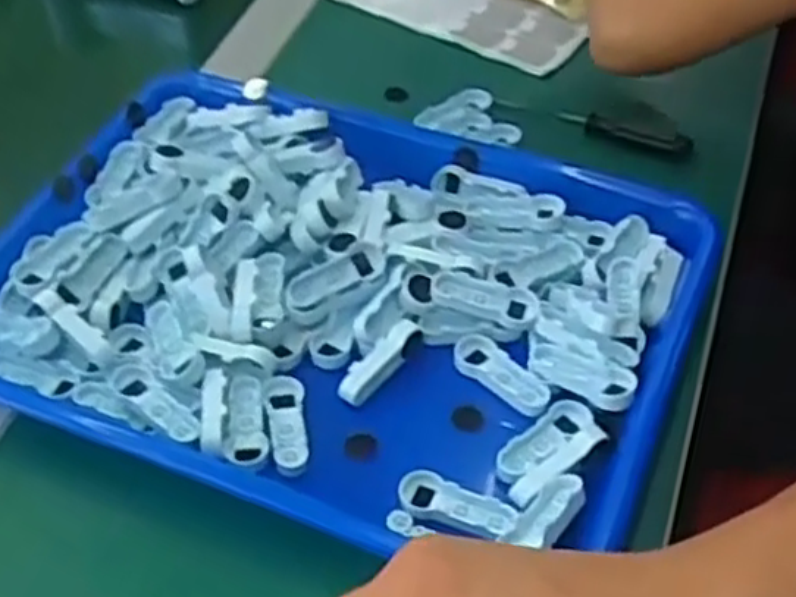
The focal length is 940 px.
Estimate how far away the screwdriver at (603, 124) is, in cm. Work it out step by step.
Edges: (495, 97), (691, 152)
Physical span across the view ≈ 11.8 cm
Apparent span = √((691 − 495)² + (152 − 97)²) = 204 px
Distance from the camera = focal length × physical span ÷ apparent span = 940 × 11.8 ÷ 204 = 54.4 cm
